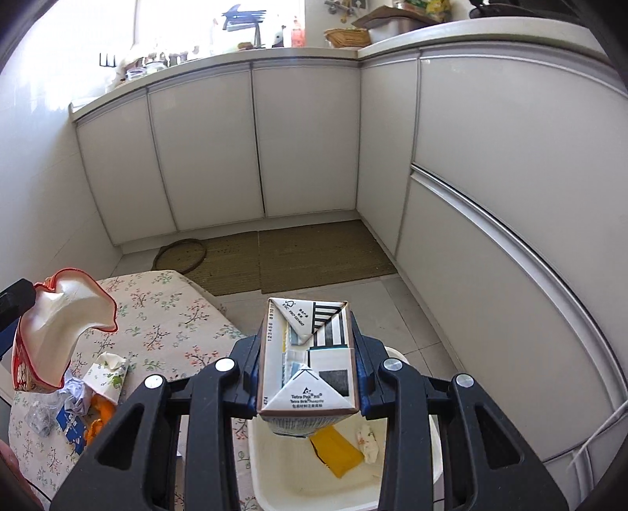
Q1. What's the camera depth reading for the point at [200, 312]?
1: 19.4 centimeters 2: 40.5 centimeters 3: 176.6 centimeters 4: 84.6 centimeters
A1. 2

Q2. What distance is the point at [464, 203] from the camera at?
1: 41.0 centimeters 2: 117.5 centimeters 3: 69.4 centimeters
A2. 1

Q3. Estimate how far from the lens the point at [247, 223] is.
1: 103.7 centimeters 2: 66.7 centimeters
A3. 1

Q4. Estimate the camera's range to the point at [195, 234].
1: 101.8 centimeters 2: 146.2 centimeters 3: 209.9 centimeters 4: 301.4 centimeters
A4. 1

